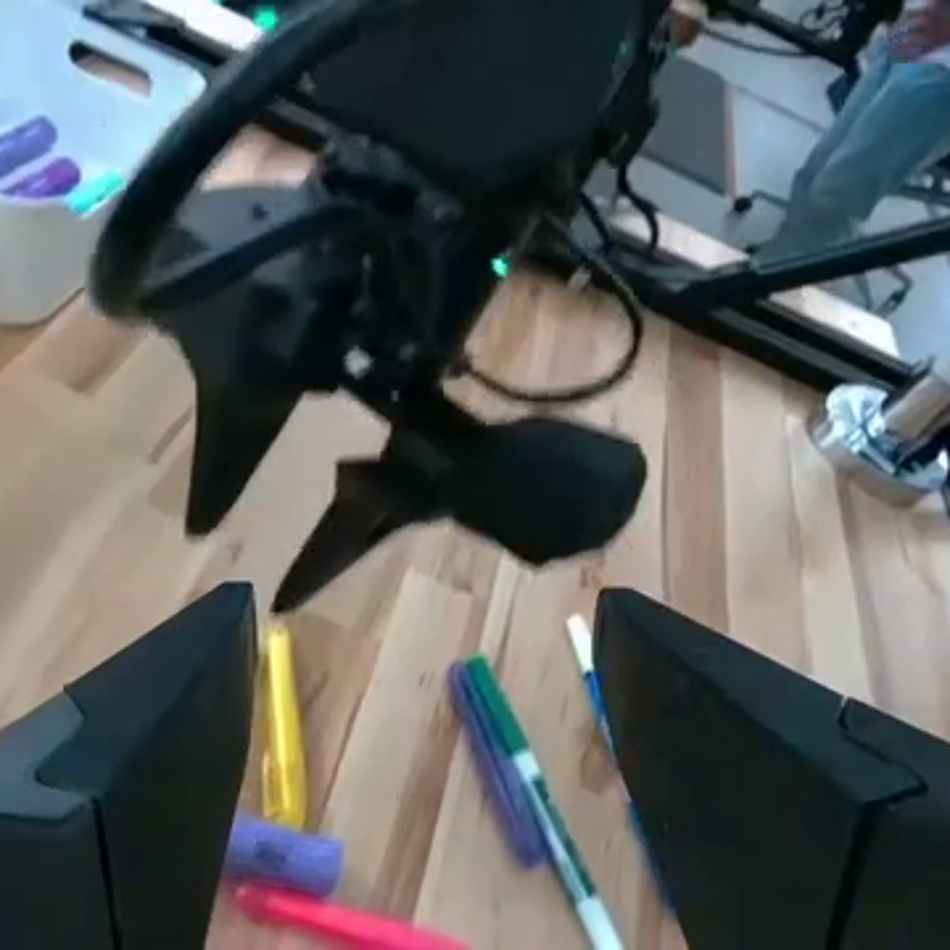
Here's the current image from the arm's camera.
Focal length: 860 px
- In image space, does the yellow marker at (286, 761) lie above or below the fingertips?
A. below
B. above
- A. below
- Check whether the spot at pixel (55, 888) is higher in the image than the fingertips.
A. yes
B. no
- B. no
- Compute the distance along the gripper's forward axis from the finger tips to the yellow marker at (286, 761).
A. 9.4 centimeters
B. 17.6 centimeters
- B. 17.6 centimeters
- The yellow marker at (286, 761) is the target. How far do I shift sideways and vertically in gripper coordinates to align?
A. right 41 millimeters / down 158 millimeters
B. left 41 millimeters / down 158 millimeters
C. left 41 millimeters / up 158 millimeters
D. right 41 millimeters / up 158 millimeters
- B. left 41 millimeters / down 158 millimeters
